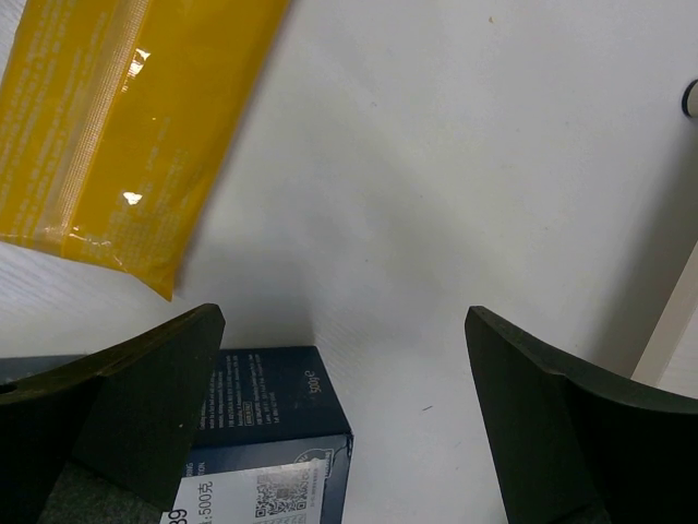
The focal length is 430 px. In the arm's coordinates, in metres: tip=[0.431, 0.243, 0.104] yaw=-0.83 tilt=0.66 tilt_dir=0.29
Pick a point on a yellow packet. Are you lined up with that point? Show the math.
Yellow packet: at (124, 93)
Spot straight below the gripper: (295, 250)
Gap right in the image ≈ -0.068 m
Gap up in the image ≈ 0.075 m
Image right, in the arm's axes = (cos(yaw), sin(yaw)) = (cos(-0.83), sin(-0.83)) = (0.675, -0.738)
Image up, in the arm's axes = (-sin(yaw), cos(yaw)) = (0.738, 0.675)
Move = gap right * image right + gap up * image up = -0.068 * (0.675, -0.738) + 0.075 * (0.738, 0.675) = (0.009, 0.101) m
New position = tip + move = (0.431, 0.243) + (0.009, 0.101) = (0.440, 0.344) m
Distance to move = sqrt(0.009^2 + 0.101^2) = 0.101 m
Lined up (within 0.02 m)? 0.101 >= 0.02, so no
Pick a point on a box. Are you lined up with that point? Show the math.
Box: at (269, 455)
Spot straight below the gripper: (295, 250)
Gap right in the image ≈ -0.027 m
Gap up in the image ≈ -0.063 m
Image right, in the arm's axes = (cos(yaw), sin(yaw)) = (cos(-0.83), sin(-0.83)) = (0.675, -0.738)
Image up, in the arm's axes = (-sin(yaw), cos(yaw)) = (0.738, 0.675)
Move = gap right * image right + gap up * image up = -0.027 * (0.675, -0.738) + (-0.063) * (0.738, 0.675) = (-0.065, -0.023) m
New position = tip + move = (0.431, 0.243) + (-0.065, -0.023) = (0.366, 0.220) m
Distance to move = sqrt((-0.065)^2 + (-0.023)^2) = 0.069 m
Lined up (within 0.02 m)? 0.069 >= 0.02, so no
